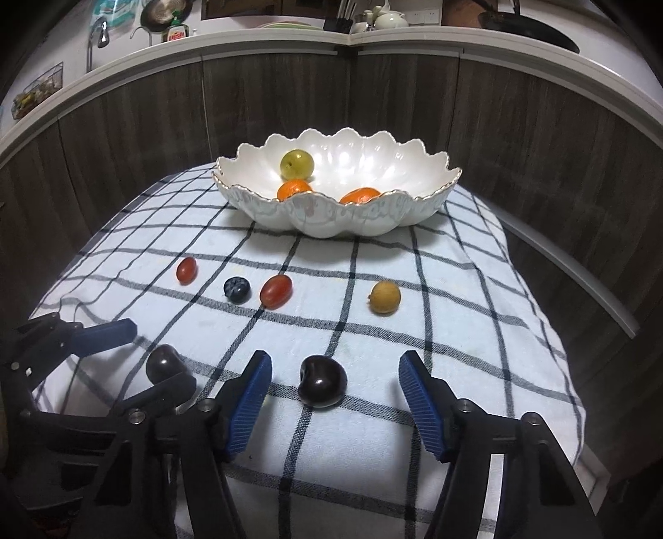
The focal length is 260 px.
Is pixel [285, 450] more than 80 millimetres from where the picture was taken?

Yes

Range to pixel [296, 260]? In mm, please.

Around 226 millimetres

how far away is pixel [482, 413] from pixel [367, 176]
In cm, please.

Around 35 centimetres

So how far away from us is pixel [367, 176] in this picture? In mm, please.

Around 355 millimetres

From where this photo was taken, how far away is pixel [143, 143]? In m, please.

Around 0.42 metres

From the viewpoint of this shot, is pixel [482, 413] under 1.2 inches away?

No

